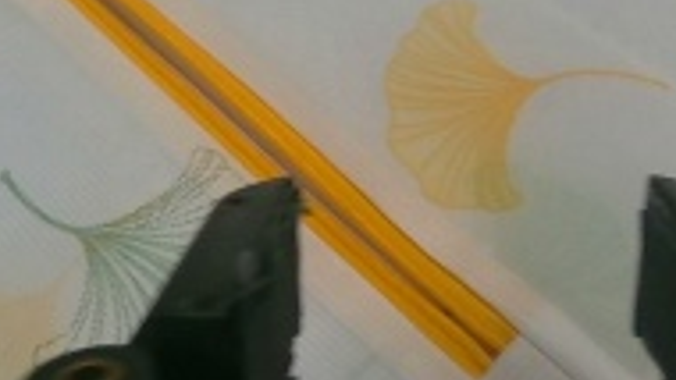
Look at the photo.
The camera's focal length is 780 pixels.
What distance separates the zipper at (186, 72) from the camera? 18.5 cm
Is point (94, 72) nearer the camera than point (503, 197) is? no
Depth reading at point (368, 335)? 14.7 cm
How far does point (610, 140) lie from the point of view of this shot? 15.9 cm
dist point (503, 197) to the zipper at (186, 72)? 8.0 cm
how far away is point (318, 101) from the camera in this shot 17.4 cm
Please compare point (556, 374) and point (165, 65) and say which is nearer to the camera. point (556, 374)
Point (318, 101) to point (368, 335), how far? 5.6 cm
